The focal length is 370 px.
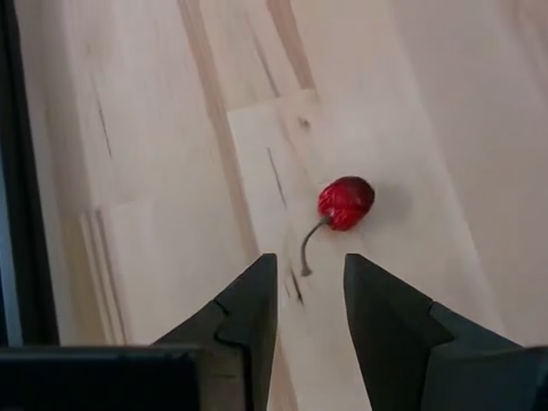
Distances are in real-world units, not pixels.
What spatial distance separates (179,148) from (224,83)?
0.038 metres

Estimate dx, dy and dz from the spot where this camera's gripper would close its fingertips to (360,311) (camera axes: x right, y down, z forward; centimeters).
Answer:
(0.8, 0.6, -2.0)

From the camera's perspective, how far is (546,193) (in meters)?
0.149

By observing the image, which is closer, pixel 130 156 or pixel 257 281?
pixel 257 281

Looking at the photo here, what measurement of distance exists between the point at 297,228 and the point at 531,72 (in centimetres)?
12.4

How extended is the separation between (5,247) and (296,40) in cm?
15.7

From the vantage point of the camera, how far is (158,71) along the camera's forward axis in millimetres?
182

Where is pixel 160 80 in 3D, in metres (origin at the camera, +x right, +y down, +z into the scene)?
(-0.055, -0.061, 0.181)

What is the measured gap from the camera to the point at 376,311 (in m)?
0.079

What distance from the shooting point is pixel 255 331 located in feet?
0.210

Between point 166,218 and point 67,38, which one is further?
point 67,38

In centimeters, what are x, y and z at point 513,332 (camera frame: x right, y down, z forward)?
(9.4, 5.0, 14.1)

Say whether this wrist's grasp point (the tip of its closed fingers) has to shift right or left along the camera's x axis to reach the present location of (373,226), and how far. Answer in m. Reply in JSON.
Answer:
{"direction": "right", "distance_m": 0.029}

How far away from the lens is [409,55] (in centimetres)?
16.8

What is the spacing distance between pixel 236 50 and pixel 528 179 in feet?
0.467

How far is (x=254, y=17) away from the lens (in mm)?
181

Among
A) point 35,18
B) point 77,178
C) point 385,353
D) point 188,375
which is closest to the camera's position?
point 188,375

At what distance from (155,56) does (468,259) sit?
171mm

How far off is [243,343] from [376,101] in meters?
0.137

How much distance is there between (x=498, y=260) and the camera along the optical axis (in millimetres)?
147

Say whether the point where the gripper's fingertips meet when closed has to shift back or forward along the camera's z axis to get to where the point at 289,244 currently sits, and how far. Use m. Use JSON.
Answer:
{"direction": "forward", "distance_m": 0.049}

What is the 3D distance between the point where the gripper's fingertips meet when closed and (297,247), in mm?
49

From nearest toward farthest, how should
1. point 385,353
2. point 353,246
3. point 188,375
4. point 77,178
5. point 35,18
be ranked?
point 188,375, point 385,353, point 353,246, point 77,178, point 35,18

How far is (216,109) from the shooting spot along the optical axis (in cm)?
17.4

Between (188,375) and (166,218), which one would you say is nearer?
(188,375)

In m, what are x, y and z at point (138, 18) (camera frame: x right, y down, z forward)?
(-0.069, -0.095, 0.189)

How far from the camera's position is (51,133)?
18.2cm
